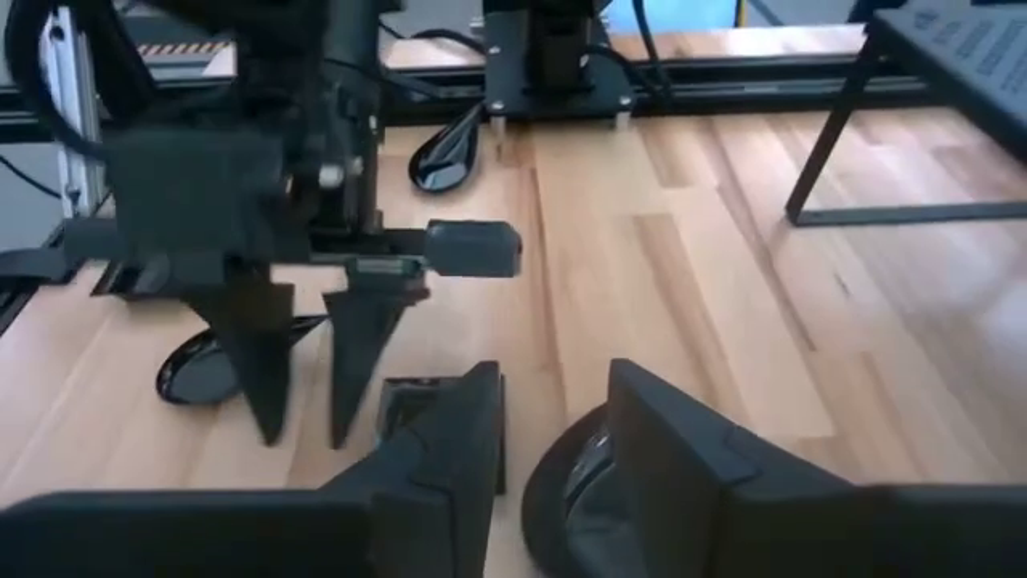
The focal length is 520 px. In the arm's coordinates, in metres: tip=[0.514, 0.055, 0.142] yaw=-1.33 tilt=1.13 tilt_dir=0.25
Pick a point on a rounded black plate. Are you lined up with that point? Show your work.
Rounded black plate: pixel (572, 472)
Going straight down, the gripper lands: below the picture
Offset right in the picture ≈ 0.013 m
Offset up in the picture ≈ 0.040 m
Picture right, in the arm's axes = (cos(yaw), sin(yaw)) = (cos(-1.33), sin(-1.33)) = (0.238, -0.971)
Picture up, in the arm's axes = (-sin(yaw), cos(yaw)) = (0.971, 0.238)
Move = offset right × picture right + offset up × picture up = 0.013 × (0.238, -0.971) + 0.040 × (0.971, 0.238) = (0.042, -0.003) m
New position = tip + move = (0.514, 0.055) + (0.042, -0.003) = (0.556, 0.052) m
Length of the move = √(0.042² + (-0.003)²) = 0.042 m
Lined up (within 0.02 m)? 0.042 ≥ 0.02, so no
